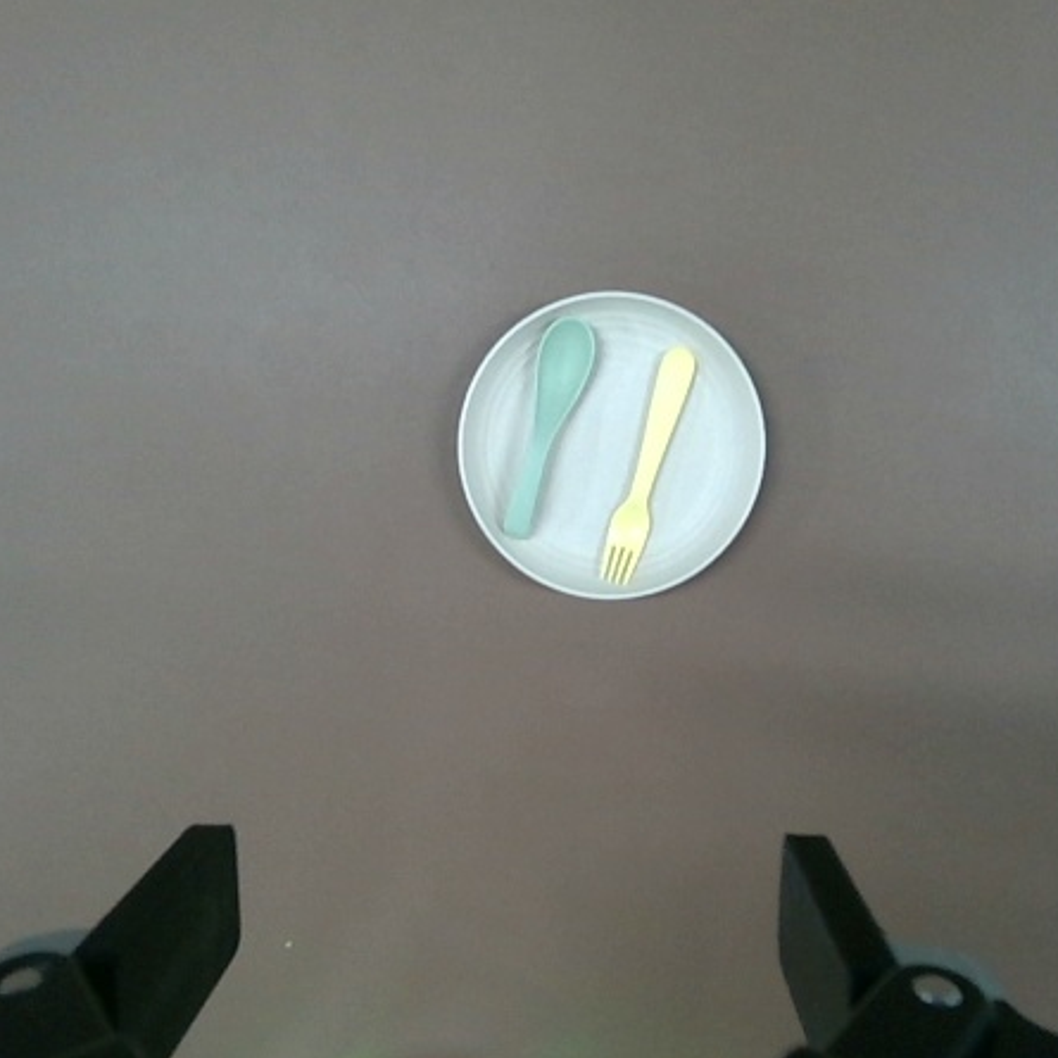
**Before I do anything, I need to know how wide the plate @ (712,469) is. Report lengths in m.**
0.201 m

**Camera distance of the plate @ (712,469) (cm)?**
61.7 cm

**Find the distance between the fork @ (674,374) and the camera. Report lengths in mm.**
604 mm

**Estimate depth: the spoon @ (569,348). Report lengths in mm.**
602 mm

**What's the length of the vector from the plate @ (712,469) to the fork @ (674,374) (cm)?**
6.8 cm

